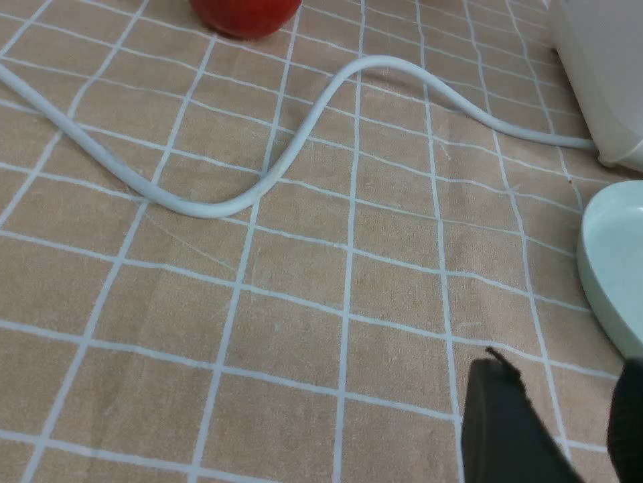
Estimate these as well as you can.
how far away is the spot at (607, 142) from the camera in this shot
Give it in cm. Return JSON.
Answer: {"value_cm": 39.1}
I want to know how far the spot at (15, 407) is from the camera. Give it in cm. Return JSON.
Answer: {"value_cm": 18.2}
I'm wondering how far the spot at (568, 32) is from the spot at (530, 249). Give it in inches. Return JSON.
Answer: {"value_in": 9.7}
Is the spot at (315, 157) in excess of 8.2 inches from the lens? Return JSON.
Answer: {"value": true}
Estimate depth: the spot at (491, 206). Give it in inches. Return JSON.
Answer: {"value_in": 13.6}
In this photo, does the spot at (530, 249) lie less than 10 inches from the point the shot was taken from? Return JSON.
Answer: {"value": false}
